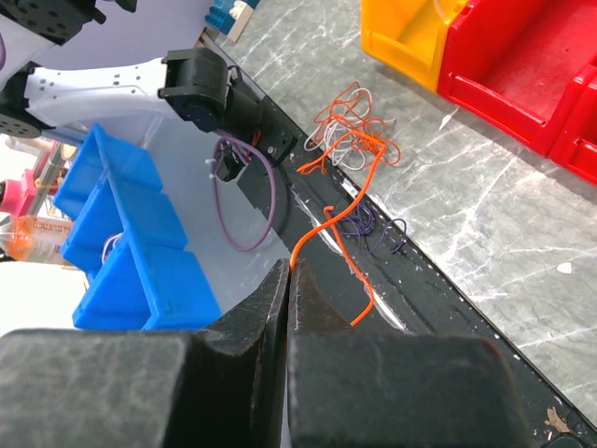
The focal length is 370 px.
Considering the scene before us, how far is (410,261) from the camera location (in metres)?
0.37

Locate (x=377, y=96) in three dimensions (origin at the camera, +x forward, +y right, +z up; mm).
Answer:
(438, 86, 150)

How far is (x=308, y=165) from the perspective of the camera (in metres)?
0.48

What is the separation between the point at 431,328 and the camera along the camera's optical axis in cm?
34.6

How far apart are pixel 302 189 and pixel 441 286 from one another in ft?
0.70

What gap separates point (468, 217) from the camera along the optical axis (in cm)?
34.6

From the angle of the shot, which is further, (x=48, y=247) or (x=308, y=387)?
(x=48, y=247)

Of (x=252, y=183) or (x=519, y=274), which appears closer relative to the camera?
(x=519, y=274)

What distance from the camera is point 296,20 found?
1.839 feet

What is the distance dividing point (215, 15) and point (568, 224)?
0.63m

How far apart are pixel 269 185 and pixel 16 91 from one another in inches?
13.31

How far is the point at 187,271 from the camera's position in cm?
54.7

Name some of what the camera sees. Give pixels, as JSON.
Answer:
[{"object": "orange wire", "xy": [365, 187]}]

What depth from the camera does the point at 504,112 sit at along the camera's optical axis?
0.30 metres

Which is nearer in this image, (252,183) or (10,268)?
(252,183)

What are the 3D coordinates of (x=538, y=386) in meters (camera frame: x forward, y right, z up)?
(0.287, 0.184, -0.130)

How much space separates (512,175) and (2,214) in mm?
1452

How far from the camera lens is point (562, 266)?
293mm
